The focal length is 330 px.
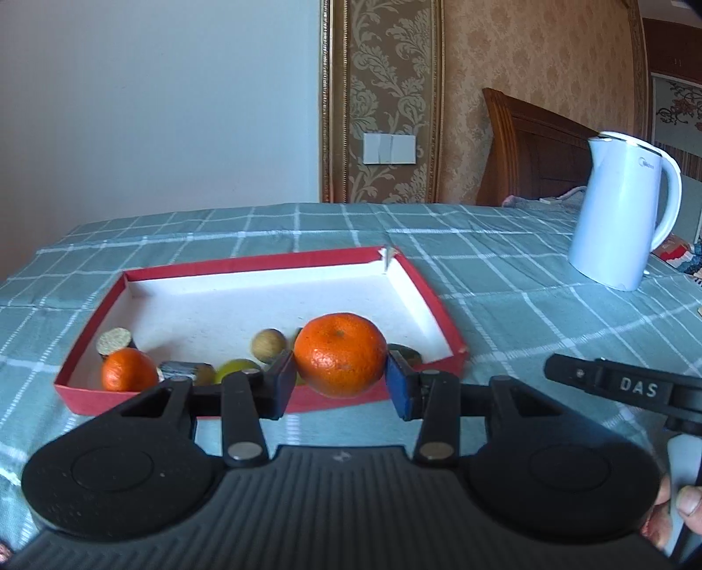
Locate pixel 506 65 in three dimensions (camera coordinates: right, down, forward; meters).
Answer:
(0.642, -0.822, 0.949)

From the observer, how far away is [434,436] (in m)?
0.066

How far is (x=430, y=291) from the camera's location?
0.286 m

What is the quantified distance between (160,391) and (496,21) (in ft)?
4.679

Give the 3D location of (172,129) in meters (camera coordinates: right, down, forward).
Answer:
(-0.431, -0.381, 0.695)

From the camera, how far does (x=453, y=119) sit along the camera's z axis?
966 millimetres

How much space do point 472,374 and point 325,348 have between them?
159 mm

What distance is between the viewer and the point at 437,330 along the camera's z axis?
0.264 metres

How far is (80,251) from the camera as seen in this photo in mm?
444

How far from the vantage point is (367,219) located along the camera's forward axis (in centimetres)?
57.7

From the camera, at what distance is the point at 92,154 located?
63.2 cm

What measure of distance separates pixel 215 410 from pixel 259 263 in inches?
10.58

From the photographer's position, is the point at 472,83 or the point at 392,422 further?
the point at 472,83

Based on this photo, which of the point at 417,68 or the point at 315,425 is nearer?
the point at 315,425

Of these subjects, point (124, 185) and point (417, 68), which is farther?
point (417, 68)

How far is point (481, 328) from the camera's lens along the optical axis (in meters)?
0.291

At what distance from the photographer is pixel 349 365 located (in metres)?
0.129

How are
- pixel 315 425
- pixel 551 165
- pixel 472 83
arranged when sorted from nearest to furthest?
1. pixel 315 425
2. pixel 472 83
3. pixel 551 165

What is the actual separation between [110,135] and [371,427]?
89.2cm

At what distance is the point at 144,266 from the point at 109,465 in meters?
0.424

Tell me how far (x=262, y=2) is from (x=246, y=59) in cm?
17.9

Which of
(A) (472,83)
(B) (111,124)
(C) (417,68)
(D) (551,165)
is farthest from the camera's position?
(D) (551,165)

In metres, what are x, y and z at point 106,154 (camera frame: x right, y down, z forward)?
(-0.615, -0.325, 0.650)
